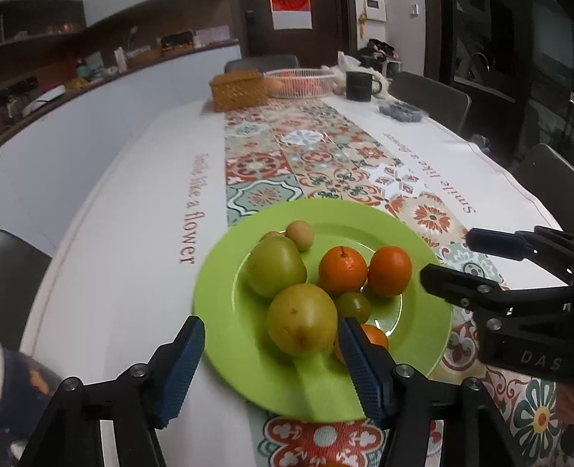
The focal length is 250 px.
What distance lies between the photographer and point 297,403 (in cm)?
13.3

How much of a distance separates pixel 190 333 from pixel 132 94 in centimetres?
191.7

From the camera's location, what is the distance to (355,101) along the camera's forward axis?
0.703m

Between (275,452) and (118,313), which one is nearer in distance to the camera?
(275,452)

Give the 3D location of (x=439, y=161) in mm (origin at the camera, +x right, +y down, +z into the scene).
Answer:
(288, -141, 406)

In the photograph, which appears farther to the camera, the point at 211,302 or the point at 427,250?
the point at 427,250

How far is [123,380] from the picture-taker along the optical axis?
63mm

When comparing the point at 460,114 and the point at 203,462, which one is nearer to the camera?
the point at 203,462

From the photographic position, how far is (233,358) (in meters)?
0.159

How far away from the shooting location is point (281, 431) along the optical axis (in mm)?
133

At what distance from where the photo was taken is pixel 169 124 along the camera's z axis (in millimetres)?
668

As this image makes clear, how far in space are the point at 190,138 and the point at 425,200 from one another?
49.6cm

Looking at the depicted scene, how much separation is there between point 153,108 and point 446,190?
1835mm

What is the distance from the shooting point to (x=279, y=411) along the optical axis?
5.03 inches

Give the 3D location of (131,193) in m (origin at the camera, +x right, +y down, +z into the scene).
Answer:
(-0.264, -0.074, 0.373)

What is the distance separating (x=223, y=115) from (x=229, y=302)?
61.1cm

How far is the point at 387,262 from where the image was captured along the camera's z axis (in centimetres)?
18.8

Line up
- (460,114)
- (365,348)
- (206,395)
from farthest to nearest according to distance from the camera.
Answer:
(460,114), (206,395), (365,348)

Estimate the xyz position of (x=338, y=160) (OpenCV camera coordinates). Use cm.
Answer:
(8.3, -11.8, 39.5)

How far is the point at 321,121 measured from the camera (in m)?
0.547

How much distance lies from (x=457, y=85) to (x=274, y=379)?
2264 mm

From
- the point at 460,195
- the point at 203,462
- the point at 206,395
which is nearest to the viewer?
the point at 203,462

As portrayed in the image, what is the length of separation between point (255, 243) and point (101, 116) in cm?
153.6
